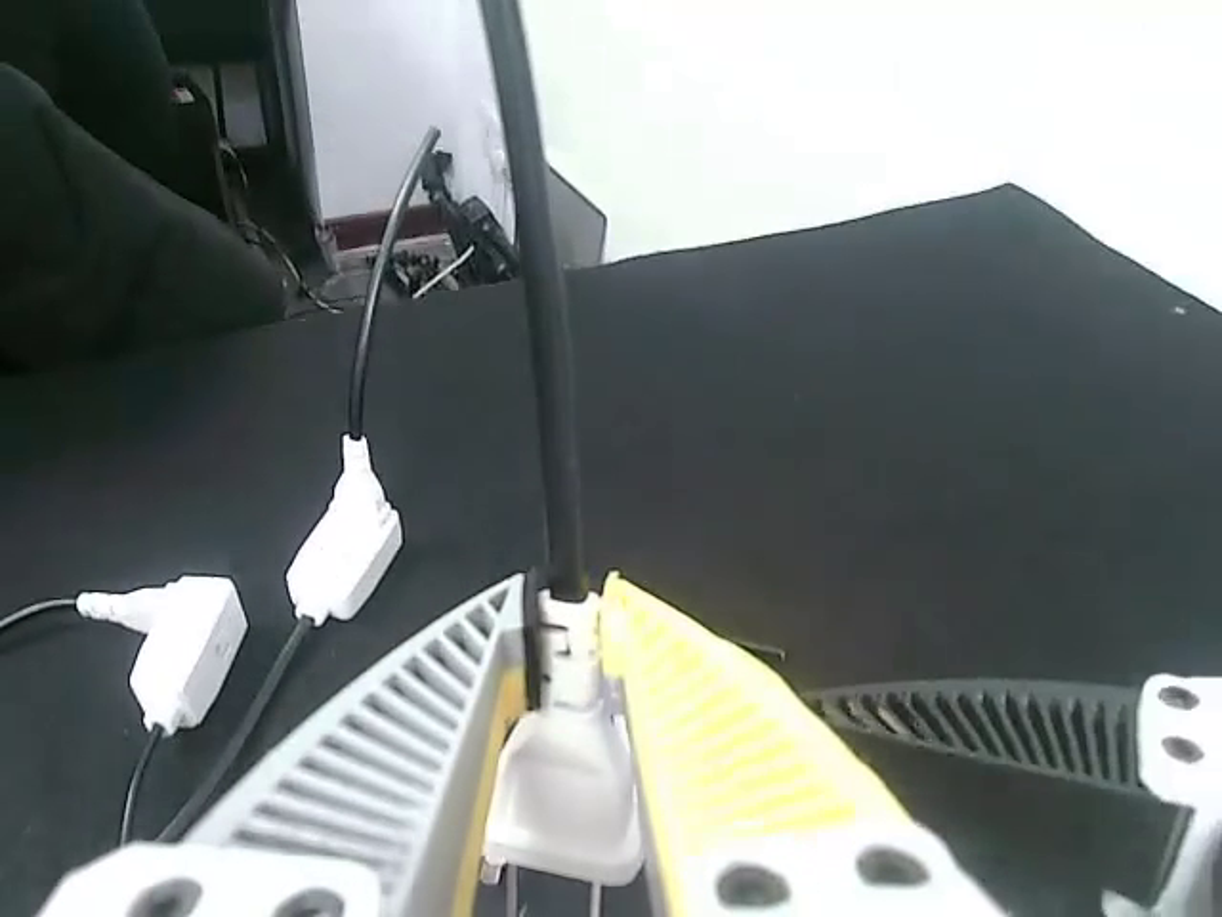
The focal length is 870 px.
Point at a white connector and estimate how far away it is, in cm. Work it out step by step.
Pixel: (354, 543)
Endpoints: (316, 624), (377, 479)
Span in pixels = √((377 - 316)² + (624 - 479)²) = 157 px
Physical span ≈ 6.1 cm
Distance = focal length · physical span / span in pixels = 870 · 6.1 / 157 = 33.8 cm
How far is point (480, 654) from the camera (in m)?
0.111
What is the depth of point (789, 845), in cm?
7.3
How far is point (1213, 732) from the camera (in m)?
0.140
